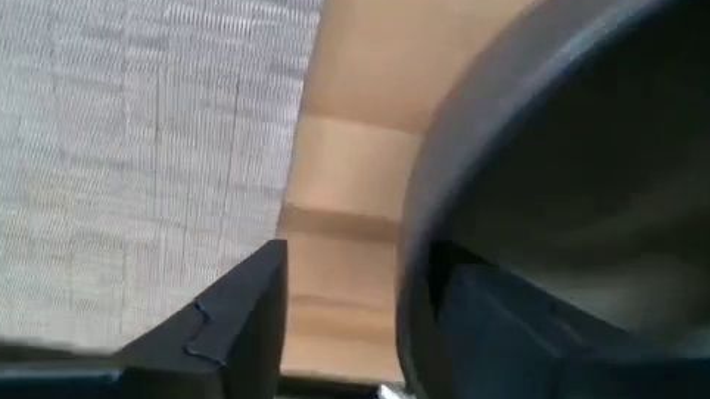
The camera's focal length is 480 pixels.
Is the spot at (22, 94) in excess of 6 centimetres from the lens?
Yes
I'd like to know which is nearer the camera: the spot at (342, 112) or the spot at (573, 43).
That's the spot at (573, 43).
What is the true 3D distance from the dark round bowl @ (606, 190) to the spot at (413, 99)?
They're about 6.4 centimetres apart.
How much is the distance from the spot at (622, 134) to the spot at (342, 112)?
8.2 centimetres or so.
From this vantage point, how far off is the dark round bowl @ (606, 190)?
It's 14.8 centimetres away.
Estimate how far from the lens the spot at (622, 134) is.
Around 13.8 centimetres.
